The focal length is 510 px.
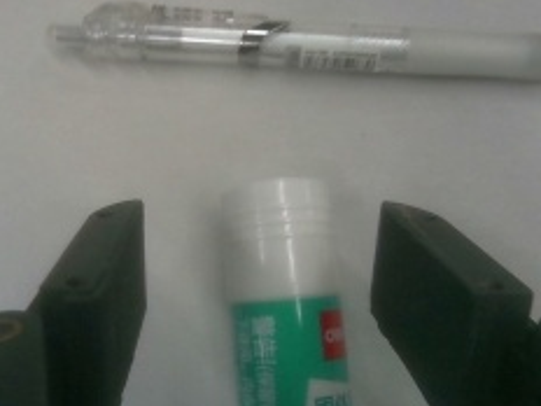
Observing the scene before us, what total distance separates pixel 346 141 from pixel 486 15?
5.4 cm

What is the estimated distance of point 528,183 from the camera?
0.141 m

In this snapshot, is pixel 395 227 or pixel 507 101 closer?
pixel 395 227

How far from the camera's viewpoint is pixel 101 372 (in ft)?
0.220

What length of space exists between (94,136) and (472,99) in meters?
0.104

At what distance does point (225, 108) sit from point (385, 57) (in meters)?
0.045

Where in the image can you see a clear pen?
[327,45]

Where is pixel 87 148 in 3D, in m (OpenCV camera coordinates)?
(-0.052, -0.015, 0.138)

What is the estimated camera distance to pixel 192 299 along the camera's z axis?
132 millimetres

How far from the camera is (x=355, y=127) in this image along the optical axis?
14.2 centimetres

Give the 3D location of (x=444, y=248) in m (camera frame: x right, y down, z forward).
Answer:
(0.027, 0.007, 0.084)

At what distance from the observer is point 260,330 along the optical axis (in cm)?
10.7

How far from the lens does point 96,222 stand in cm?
8.7

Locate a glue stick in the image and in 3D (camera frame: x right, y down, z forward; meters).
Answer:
[292, 320], at (0.004, 0.024, 0.106)

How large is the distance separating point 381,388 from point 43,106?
119 millimetres

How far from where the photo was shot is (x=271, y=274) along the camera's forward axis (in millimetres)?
108

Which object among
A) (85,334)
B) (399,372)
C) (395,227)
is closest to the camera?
(85,334)

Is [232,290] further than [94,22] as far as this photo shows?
No

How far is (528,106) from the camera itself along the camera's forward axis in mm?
144
